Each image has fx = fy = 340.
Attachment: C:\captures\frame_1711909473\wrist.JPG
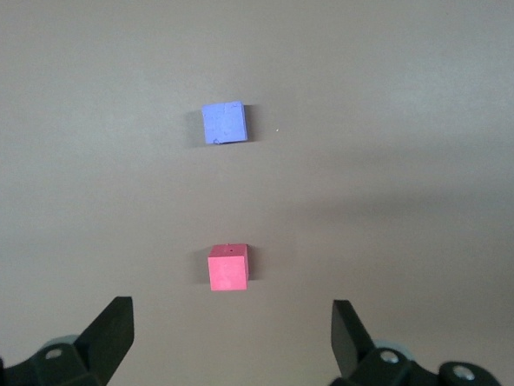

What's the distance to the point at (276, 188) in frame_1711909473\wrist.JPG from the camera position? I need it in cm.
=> 58.4cm
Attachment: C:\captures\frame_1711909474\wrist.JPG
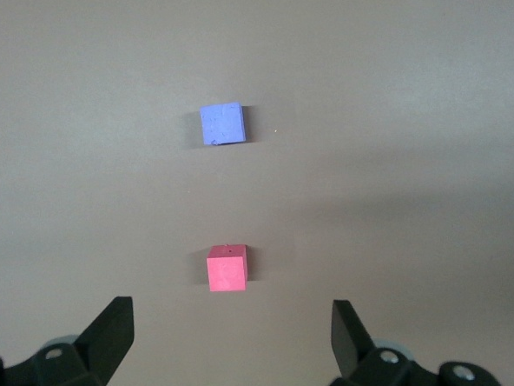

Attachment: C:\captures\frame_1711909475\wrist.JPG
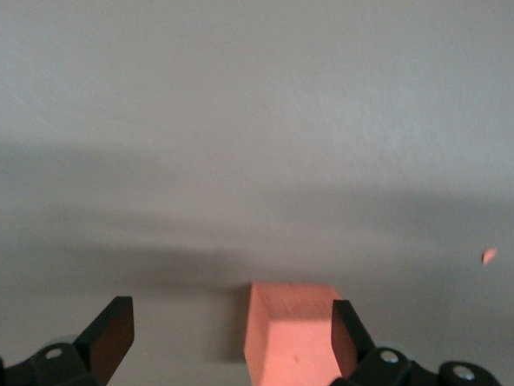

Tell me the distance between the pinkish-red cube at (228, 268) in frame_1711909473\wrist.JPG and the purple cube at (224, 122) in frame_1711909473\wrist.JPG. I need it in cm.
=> 23.4cm
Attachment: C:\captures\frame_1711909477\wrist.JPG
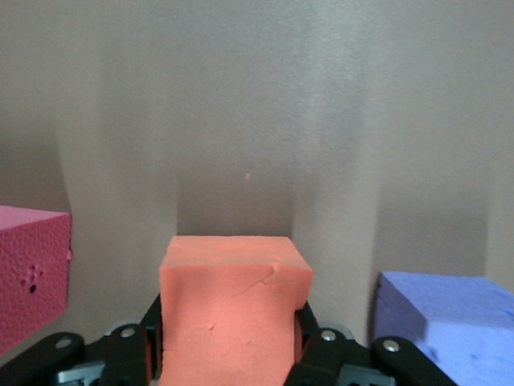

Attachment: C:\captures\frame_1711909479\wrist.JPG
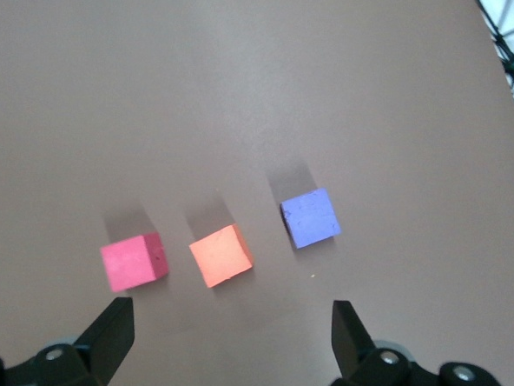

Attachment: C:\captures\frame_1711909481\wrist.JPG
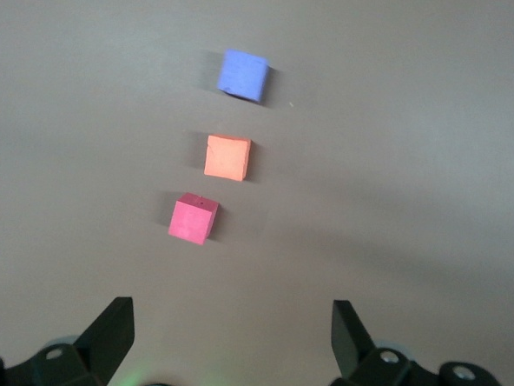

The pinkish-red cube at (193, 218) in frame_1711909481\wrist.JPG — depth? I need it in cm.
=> 53.7cm
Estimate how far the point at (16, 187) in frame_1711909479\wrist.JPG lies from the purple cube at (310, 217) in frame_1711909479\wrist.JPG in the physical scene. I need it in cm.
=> 43.7cm
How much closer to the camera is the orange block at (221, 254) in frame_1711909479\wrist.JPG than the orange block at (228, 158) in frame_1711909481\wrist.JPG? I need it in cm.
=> 8.5cm
